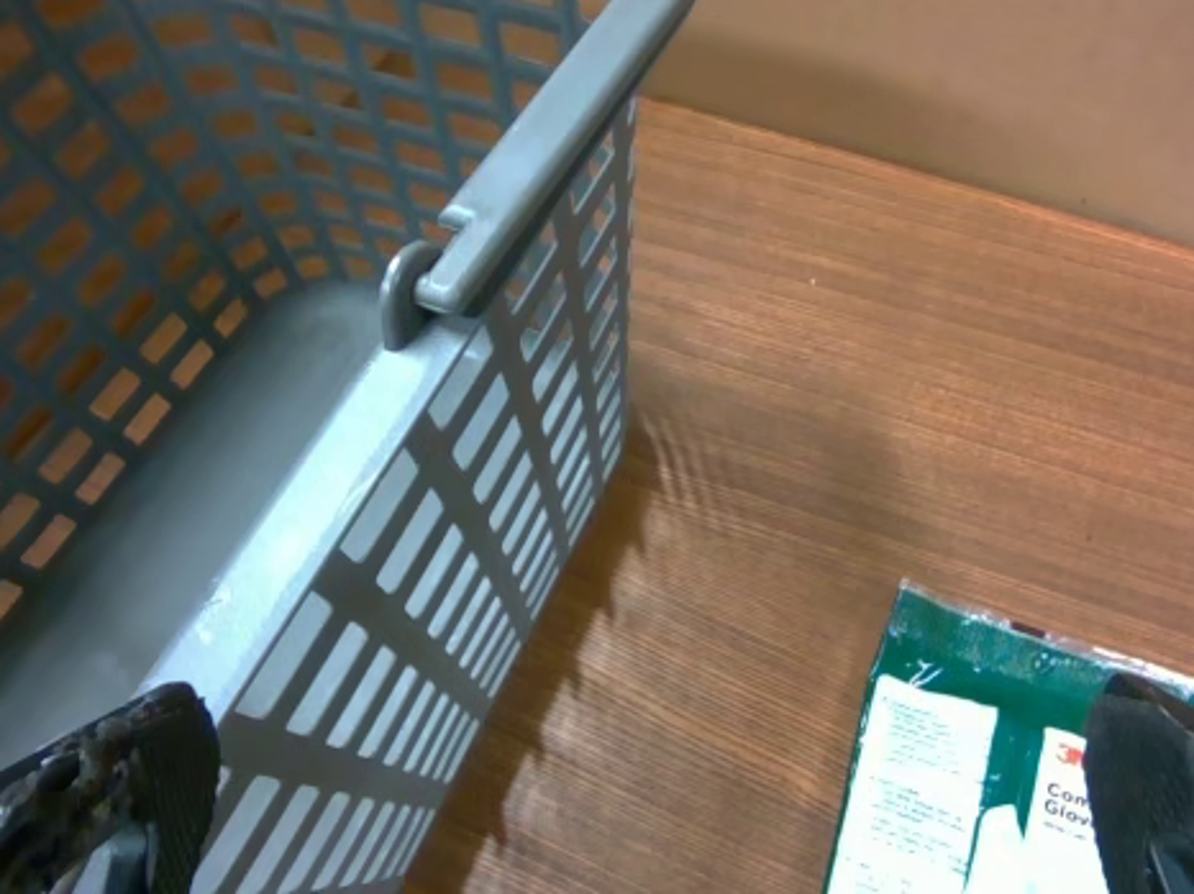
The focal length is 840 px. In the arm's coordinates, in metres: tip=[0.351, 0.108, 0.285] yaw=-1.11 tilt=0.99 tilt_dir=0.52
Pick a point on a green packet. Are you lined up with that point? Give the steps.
Green packet: pixel (987, 756)
Going straight down, the gripper lands at: (707, 868)
Offset right in the picture ≈ 0.120 m
Offset up in the picture ≈ 0.042 m
Picture right, in the arm's axes = (cos(yaw), sin(yaw)) = (cos(-1.11), sin(-1.11)) = (0.445, -0.896)
Picture up, in the arm's axes = (-sin(yaw), cos(yaw)) = (0.896, 0.445)
Move = offset right * picture right + offset up * picture up = 0.120 * (0.445, -0.896) + 0.042 * (0.896, 0.445) = (0.091, -0.089) m
Target = tip + move = (0.351, 0.108) + (0.091, -0.089) = (0.442, 0.019) m
Length of the move = sqrt(0.091^2 + (-0.089)^2) = 0.127 m
Lined up (within 0.02 m)? 0.127 >= 0.02, so no
